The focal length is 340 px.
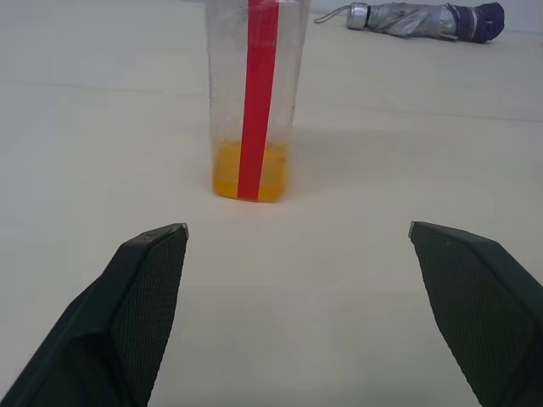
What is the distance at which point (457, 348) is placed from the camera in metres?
0.078

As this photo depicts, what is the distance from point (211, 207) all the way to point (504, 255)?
0.132 meters

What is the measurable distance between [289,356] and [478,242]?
0.070 metres

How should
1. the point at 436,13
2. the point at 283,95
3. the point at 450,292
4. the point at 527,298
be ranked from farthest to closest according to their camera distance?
the point at 436,13
the point at 283,95
the point at 450,292
the point at 527,298

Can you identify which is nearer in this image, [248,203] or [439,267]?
[439,267]

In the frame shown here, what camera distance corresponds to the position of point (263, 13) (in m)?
0.141

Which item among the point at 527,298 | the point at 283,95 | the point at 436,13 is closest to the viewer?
the point at 527,298

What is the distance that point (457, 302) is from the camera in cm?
7.8

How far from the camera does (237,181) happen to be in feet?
0.599

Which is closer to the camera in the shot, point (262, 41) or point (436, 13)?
point (262, 41)

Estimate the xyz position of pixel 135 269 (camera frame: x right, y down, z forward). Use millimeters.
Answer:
(-28, 13, 68)

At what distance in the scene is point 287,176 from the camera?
203 mm

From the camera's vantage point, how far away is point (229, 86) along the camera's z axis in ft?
0.525

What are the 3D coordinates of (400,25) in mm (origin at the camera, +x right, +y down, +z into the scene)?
(187, -265, 487)

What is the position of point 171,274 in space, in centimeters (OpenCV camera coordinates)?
(-2.6, 1.8, 8.7)

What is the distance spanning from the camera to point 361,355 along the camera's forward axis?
10.9cm

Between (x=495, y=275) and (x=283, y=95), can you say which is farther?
(x=283, y=95)

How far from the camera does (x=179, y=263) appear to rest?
9.2cm

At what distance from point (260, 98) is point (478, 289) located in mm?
124

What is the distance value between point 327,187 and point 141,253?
0.141 meters

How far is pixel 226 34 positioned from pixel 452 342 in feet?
0.470

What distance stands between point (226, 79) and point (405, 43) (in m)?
0.420

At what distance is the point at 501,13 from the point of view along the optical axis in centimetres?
48.7
